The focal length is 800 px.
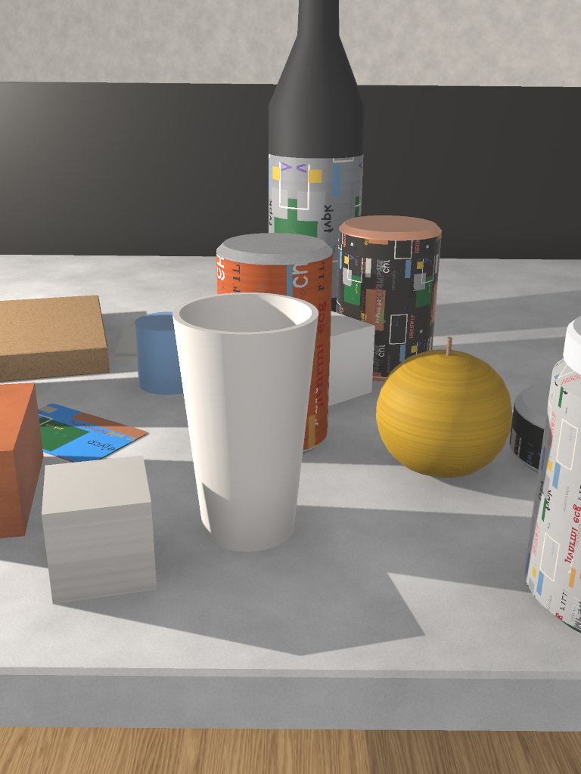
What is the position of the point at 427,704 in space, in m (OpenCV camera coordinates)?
(0.053, 0.123, 0.310)

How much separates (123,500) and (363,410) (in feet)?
0.771

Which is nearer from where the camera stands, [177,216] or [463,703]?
[463,703]

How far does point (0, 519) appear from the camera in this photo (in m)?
0.385

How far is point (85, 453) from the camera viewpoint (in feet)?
1.547

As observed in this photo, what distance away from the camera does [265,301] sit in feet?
1.267

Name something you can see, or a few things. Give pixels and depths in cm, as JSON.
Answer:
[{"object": "cube", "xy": [98, 528], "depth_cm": 33.4}, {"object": "card", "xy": [82, 434], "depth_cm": 49.6}]

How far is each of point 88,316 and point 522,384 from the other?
35.1 cm

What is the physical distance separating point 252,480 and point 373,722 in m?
0.114

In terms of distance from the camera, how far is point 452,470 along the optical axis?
0.426 metres

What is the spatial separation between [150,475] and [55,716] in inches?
6.23

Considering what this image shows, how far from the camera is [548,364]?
24.50 inches

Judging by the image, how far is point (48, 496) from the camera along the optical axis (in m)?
0.338

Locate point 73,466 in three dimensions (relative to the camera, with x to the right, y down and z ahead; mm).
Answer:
(-99, 36, 364)

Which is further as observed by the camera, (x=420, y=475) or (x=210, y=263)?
(x=210, y=263)

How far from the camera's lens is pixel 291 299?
1.242ft

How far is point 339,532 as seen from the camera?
396mm

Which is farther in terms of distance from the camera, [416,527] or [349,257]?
[349,257]
